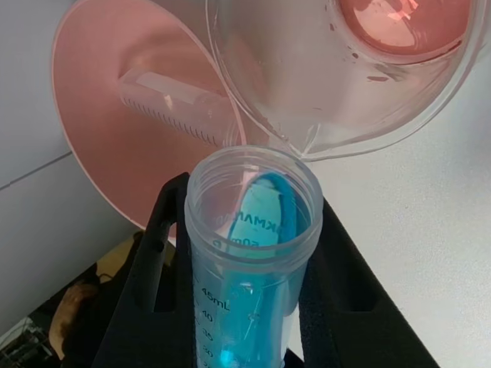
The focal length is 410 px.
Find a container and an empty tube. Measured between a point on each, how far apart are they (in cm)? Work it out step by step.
Container: pixel (342, 104), depth ≈ 23.5 cm
Empty tube: pixel (179, 107), depth ≈ 24.2 cm
Difference across the image ≈ 9.5 cm
Depth difference = 24.2 - 23.5 = 0.7 cm
Straight-line distance = sqrt(difference across the image^2 + depth difference^2) = sqrt(9.5^2 + 0.7^2) = 9.5 cm
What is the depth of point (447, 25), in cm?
18.4
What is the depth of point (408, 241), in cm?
25.4
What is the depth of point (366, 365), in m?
0.067
